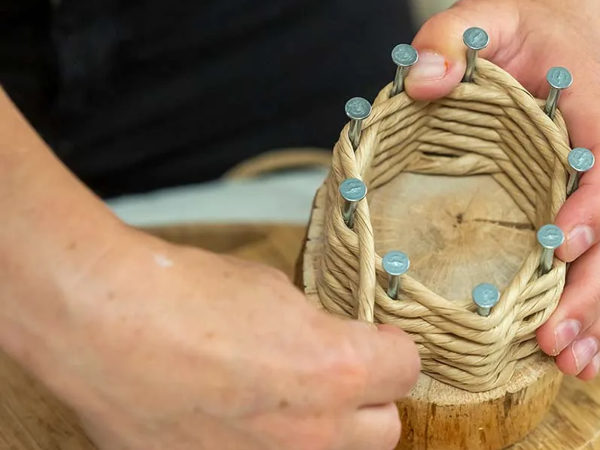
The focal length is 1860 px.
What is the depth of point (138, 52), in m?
0.800
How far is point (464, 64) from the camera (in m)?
0.623
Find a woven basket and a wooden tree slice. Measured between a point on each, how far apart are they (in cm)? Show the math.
Woven basket: pixel (458, 152), depth ≈ 65.1 cm
Wooden tree slice: pixel (452, 268), depth ≈ 61.7 cm
Offset in the image plane ≈ 4.0 cm
Depth offset = 65.1 - 61.7 = 3.4 cm
Total distance = √(offset in the image plane² + depth offset²) = √(4.0² + 3.4²) = 5.2 cm
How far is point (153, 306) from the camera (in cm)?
52.3
